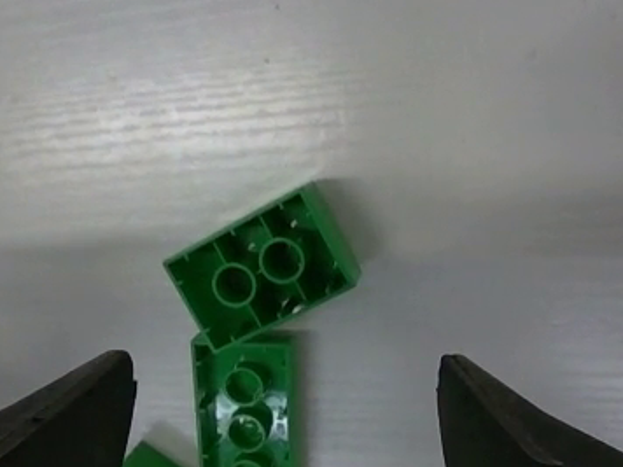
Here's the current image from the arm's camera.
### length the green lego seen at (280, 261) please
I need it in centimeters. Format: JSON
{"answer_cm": 4.9}

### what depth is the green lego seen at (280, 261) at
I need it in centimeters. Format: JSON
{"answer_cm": 19.8}

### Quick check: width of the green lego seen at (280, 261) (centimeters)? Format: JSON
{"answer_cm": 3.1}

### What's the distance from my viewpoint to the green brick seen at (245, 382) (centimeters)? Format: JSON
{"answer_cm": 21.8}

